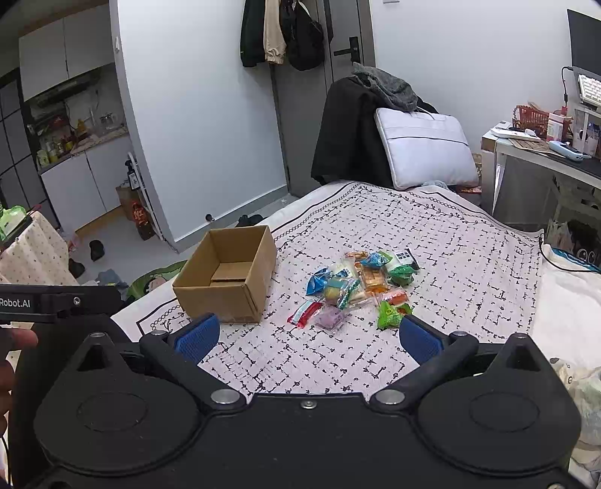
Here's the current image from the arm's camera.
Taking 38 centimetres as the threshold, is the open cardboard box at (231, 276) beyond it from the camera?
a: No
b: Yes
b
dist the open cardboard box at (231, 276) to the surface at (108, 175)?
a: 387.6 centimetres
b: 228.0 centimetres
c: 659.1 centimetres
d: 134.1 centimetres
b
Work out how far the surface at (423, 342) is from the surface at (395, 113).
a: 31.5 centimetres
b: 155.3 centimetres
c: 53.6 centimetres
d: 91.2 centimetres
d
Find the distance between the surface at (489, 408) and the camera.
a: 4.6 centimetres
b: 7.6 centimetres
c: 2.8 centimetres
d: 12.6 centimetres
a
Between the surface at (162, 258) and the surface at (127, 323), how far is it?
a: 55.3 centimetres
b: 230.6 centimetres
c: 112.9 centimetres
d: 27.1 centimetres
c
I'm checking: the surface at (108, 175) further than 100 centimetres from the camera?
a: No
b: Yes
b
